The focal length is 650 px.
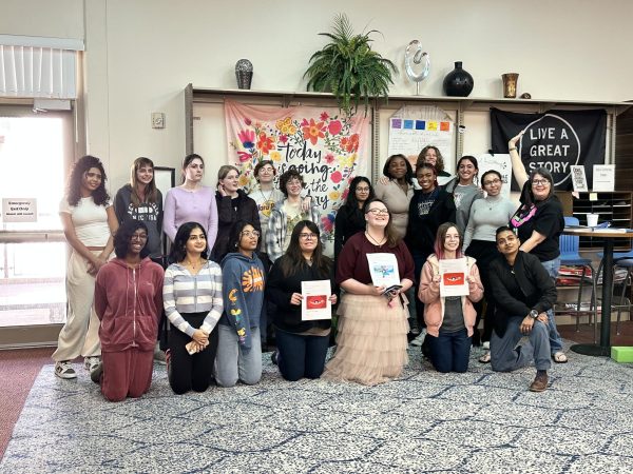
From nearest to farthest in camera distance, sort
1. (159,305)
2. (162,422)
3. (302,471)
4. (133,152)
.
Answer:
(302,471) < (162,422) < (159,305) < (133,152)

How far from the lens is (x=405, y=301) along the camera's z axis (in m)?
4.43

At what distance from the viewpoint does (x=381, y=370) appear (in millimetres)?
4195

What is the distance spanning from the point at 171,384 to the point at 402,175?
2521mm

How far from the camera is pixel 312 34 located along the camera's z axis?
5766 mm

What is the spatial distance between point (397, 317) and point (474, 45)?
10.4 feet

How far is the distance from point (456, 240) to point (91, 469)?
2.68 metres

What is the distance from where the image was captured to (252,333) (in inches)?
164

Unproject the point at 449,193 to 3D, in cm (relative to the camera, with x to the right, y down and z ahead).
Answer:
(104, -34, 508)

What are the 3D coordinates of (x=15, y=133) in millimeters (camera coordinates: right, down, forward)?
(-2451, -846, 5289)

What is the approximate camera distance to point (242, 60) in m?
5.45

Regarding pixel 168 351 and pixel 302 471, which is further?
pixel 168 351

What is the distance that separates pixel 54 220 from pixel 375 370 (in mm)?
2999

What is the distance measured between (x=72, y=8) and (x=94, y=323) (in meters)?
2.60

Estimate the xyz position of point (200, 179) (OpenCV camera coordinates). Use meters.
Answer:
(-0.92, -0.46, 5.15)

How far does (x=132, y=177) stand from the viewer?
4703mm

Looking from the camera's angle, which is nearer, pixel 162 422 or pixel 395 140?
pixel 162 422

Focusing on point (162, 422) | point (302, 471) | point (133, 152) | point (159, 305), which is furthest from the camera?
point (133, 152)

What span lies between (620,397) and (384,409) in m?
1.43

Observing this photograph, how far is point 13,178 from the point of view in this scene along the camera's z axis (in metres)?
5.31

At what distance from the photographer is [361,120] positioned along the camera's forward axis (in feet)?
19.2

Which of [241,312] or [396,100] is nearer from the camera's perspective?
[241,312]

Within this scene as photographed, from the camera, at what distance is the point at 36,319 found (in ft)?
17.7
